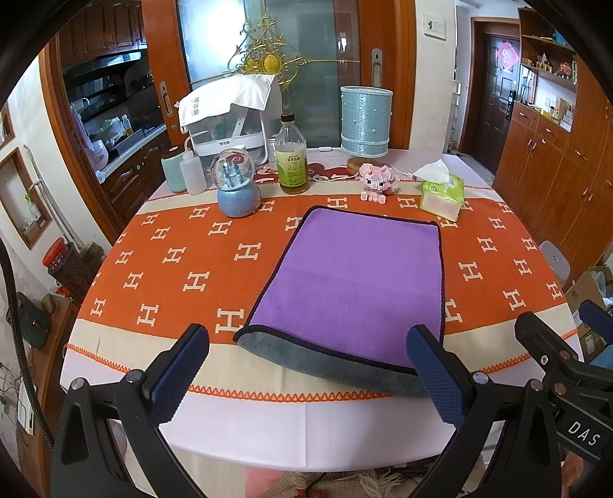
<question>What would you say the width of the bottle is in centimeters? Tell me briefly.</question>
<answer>About 7.1 cm across.</answer>
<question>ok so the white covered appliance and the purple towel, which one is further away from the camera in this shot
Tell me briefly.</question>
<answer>That would be the white covered appliance.</answer>
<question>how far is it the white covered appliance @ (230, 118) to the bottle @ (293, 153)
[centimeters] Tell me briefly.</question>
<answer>It comes to 29.7 cm.</answer>
